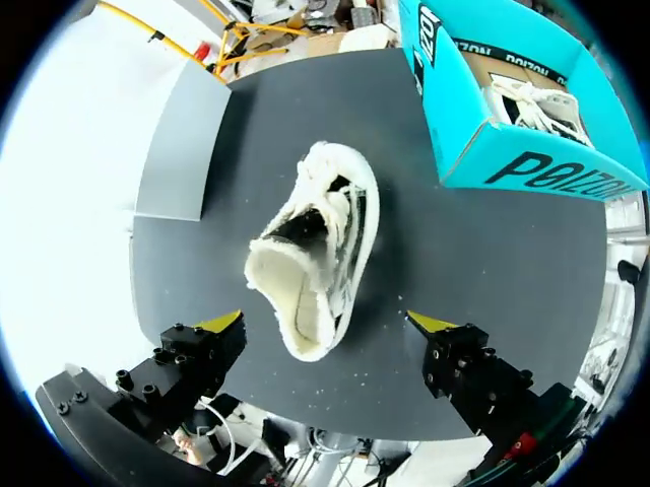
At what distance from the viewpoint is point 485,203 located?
21.4 centimetres

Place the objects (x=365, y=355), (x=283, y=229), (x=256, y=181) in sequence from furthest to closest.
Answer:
(x=256, y=181)
(x=365, y=355)
(x=283, y=229)

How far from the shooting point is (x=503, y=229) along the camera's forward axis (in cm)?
20.5

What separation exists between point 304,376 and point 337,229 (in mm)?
242

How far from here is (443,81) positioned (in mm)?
131

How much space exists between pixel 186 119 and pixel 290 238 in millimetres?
318

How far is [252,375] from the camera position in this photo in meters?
0.314

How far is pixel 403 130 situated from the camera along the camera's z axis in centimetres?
24.8

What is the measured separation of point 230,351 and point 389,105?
0.330 meters

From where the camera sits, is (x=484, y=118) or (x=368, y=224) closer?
(x=484, y=118)

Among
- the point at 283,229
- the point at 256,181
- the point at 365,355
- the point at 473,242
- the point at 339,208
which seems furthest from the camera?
the point at 256,181

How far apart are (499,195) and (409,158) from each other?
0.433 ft

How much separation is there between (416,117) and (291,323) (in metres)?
0.315

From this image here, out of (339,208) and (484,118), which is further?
(339,208)

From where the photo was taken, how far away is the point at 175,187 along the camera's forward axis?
0.287 metres

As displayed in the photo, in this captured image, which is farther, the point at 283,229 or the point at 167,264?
the point at 167,264

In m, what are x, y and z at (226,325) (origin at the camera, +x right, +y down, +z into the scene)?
(-0.049, 0.041, 0.091)

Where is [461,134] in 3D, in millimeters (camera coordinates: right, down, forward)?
(107, -85, 130)

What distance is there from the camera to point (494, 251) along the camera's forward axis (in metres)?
0.209

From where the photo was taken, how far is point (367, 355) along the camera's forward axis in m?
0.255

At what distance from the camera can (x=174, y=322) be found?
1.277 feet

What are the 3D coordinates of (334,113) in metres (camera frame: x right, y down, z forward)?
(0.012, -0.190, 0.279)

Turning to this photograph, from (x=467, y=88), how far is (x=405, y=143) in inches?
6.19
